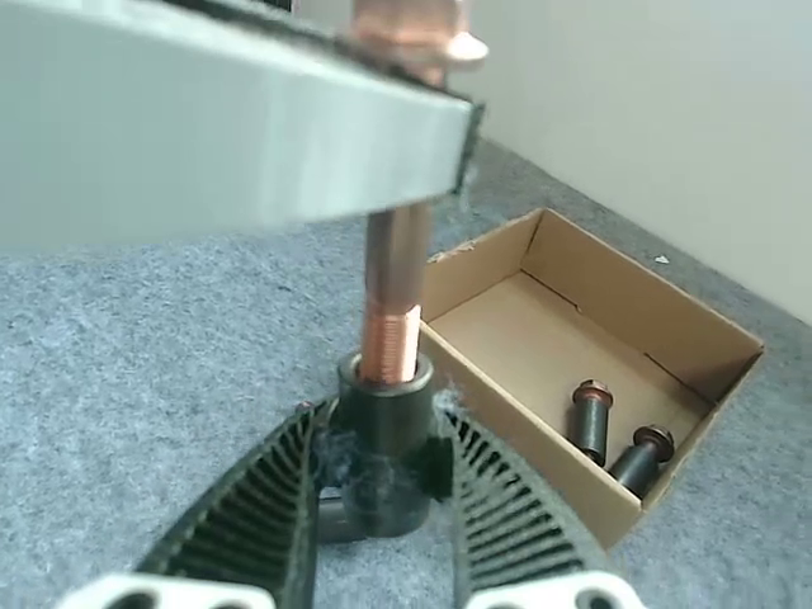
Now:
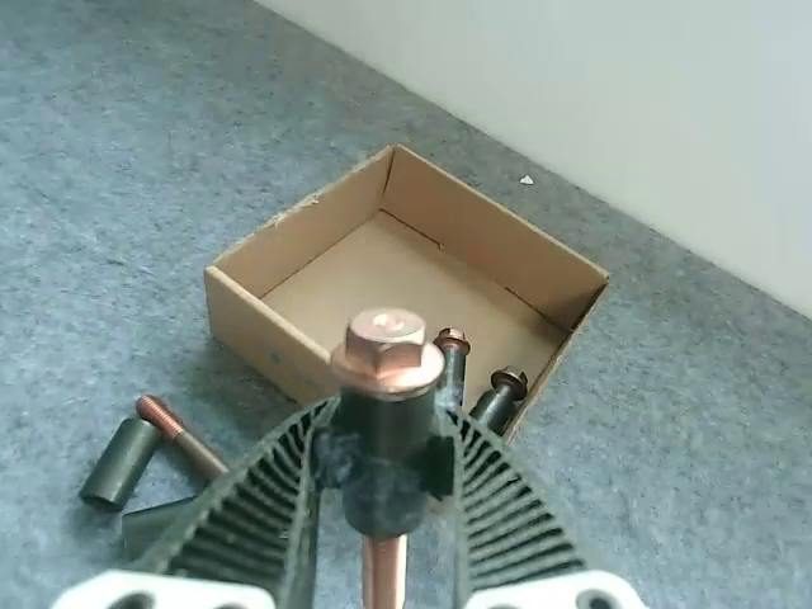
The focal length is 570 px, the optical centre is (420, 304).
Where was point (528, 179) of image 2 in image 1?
[663, 259]
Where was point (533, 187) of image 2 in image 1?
[669, 266]
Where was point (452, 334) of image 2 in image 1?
[594, 385]
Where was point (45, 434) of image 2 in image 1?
[216, 423]
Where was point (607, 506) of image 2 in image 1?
[764, 587]
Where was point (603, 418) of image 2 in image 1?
[754, 496]
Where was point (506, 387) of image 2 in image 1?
[651, 445]
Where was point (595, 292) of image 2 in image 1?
[748, 360]
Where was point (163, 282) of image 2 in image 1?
[323, 309]
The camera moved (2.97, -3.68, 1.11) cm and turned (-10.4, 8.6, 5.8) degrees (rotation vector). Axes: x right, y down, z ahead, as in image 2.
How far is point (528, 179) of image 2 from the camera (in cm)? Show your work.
Same point in image 1: (663, 259)
Lens distortion: small
With the camera's turn undone = (663, 259) rotated by (10.4, -8.6, -5.8) degrees = (563, 137)
Disparity in y = 137 - 179 = -42 px
Pixels from centre = 137 - 304 = -167 px
Depth = (focal length * move down - pixels from centre * move ahead) / disparity = (570 * (-3.68) - (-167) * 1.11) / (-42) = (-2097.6 - (-185.37)) / (-42) = -1912.23 / (-42) = 45.5 cm
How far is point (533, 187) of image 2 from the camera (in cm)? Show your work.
Same point in image 1: (669, 266)
Lens distortion: small
With the camera's turn undone = (669, 266) rotated by (10.4, -8.6, -5.8) degrees = (569, 144)
Disparity in y = 144 - 187 = -43 px
Pixels from centre = 144 - 304 = -160 px
Depth = (focal length * move down - pixels from centre * move ahead) / disparity = (570 * (-3.68) - (-160) * 1.11) / (-43) = (-2097.6 - (-177.6)) / (-43) = -1920 / (-43) = 44.7 cm
